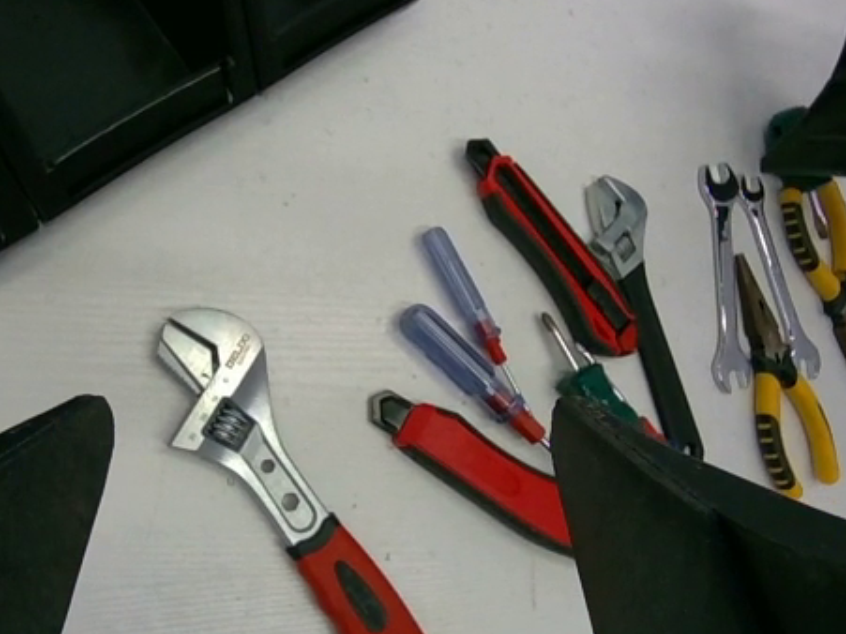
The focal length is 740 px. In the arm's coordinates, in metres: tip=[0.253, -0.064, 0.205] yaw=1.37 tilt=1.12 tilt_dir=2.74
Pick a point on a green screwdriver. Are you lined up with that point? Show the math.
Green screwdriver: pixel (588, 381)
Where the gripper would land if it went straight down: (180, 445)
Gap right in the picture ≈ 0.223 m
Gap up in the picture ≈ 0.037 m
Picture right, in the arm's axes = (cos(yaw), sin(yaw)) = (cos(1.37), sin(1.37)) = (0.199, 0.980)
Picture up, in the arm's axes = (-sin(yaw), cos(yaw)) = (-0.980, 0.199)
Move = gap right × picture right + gap up × picture up = 0.223 × (0.199, 0.980) + 0.037 × (-0.980, 0.199) = (0.008, 0.226) m
Goal = tip + move = (0.253, -0.064) + (0.008, 0.226) = (0.261, 0.162) m
Length of the move = √(0.008² + 0.226²) = 0.226 m
Lined up (within 0.02 m)? 0.226 ≥ 0.02, so no
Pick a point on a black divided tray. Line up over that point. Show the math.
Black divided tray: pixel (17, 30)
Where the gripper would land if it went straight down: (180, 445)
Gap right in the picture ≈ -0.084 m
Gap up in the picture ≈ 0.190 m
Picture right, in the arm's axes = (cos(yaw), sin(yaw)) = (cos(1.37), sin(1.37)) = (0.199, 0.980)
Picture up, in the arm's axes = (-sin(yaw), cos(yaw)) = (-0.980, 0.199)
Move = gap right × picture right + gap up × picture up = -0.084 × (0.199, 0.980) + 0.190 × (-0.980, 0.199) = (-0.203, -0.045) m
Goal = tip + move = (0.253, -0.064) + (-0.203, -0.045) = (0.050, -0.109) m
Length of the move = √((-0.203)² + (-0.045)²) = 0.208 m
Lined up already (within 0.02 m)? 0.208 ≥ 0.02, so no
